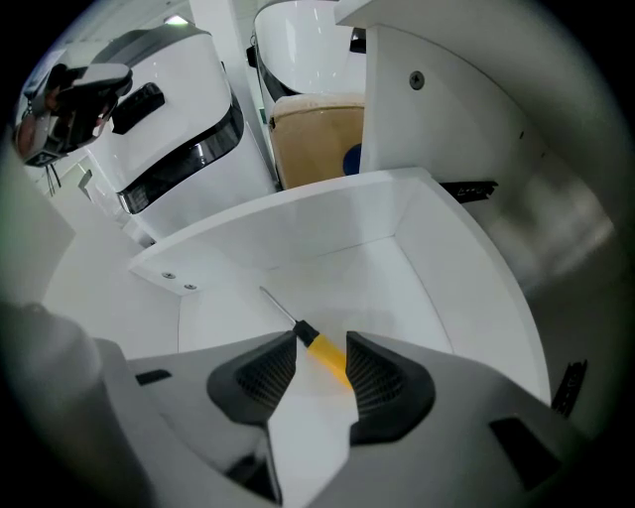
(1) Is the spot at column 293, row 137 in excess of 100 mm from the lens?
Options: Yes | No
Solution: Yes
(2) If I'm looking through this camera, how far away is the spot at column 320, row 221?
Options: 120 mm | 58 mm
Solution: 120 mm
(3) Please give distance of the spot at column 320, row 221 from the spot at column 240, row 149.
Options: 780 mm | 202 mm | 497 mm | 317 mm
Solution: 497 mm
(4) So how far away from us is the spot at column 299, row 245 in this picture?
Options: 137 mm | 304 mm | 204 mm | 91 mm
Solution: 137 mm
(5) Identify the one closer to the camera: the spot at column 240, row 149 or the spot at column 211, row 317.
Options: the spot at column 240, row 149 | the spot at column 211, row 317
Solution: the spot at column 211, row 317
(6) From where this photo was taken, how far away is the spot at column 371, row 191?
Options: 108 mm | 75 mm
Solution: 108 mm
